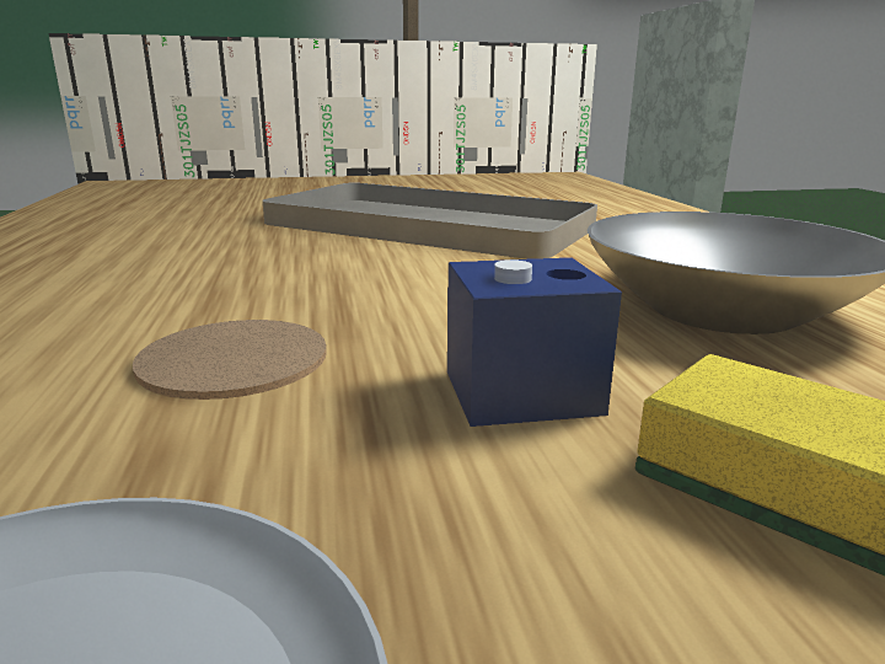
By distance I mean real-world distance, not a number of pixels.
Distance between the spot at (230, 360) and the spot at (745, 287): 26 cm
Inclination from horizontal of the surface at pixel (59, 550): 26°
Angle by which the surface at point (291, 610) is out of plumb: 65°
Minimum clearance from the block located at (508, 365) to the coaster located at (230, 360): 6 cm
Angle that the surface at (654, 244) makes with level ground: 46°
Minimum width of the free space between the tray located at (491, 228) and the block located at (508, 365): 21 cm
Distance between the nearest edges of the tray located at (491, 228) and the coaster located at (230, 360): 22 cm
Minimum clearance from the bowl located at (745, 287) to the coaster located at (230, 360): 17 cm
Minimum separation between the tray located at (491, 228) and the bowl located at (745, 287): 7 cm
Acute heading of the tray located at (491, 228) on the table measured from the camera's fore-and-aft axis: 62°
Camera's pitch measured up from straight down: 69°
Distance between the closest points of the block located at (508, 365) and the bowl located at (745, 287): 6 cm
